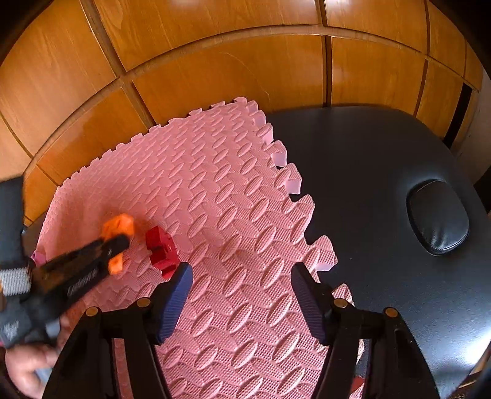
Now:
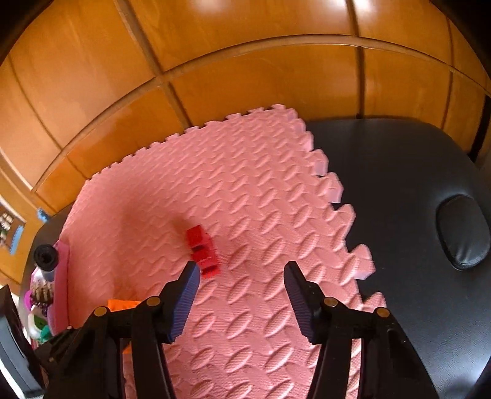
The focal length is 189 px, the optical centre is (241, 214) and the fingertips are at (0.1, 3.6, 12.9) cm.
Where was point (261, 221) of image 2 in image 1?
[219, 217]
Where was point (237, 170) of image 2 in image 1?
[196, 167]
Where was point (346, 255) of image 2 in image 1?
[306, 247]
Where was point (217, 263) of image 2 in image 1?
[177, 262]
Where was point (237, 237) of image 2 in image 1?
[195, 235]
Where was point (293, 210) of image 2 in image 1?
[252, 204]
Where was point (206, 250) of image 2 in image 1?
[165, 251]
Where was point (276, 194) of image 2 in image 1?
[234, 189]
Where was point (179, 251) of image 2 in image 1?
[142, 253]
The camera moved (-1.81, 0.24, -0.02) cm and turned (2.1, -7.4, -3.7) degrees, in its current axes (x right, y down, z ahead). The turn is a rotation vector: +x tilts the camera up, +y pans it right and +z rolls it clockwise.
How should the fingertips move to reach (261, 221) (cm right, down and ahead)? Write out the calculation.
Match in image 1: (219, 217)
Lens distortion: small
Corrected for the turn = (219, 217) rotated by (-2.1, 7.4, 3.7) degrees = (243, 223)
Disparity in x = 243 - 261 = -18 px
Pixels from centre = 243 - 241 = 2 px
Depth = (focal length * move right - pixels from centre * move ahead) / disparity = (189 * (-1.81) - 2 * (-0.02)) / (-18) = (-342.09 - (-0.04)) / (-18) = -342.05 / (-18) = 19.0 cm
Right of the camera = (x - centre x) * depth / focal length = (261 - 241) * 19.0 / 189 = 2.0 cm
Down from the camera = (y - centre y) * depth / focal length = (221 - 214) * 19.0 / 189 = 0.7 cm
Offset = (right, down, depth) - fingertips = (2.0, 0.7, 19.0) - (0.1, 3.6, 12.9) = (1.9, -2.9, 6.1) cm
Would the fingertips close on that exact spot? no
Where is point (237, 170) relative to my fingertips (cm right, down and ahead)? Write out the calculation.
Match in image 1: (196, 167)
Lens distortion: too large to triangulate
Estimated depth: about 24.0 cm
Right of the camera = (x - centre x) * depth / focal length = (237 - 241) * 24.0 / 189 = -0.5 cm
Down from the camera = (y - centre y) * depth / focal length = (170 - 214) * 24.0 / 189 = -5.6 cm
Offset = (right, down, depth) - fingertips = (-0.5, -5.6, 24.0) - (0.1, 3.6, 12.9) = (-0.6, -9.2, 11.1) cm
Would the fingertips close on that exact spot? no
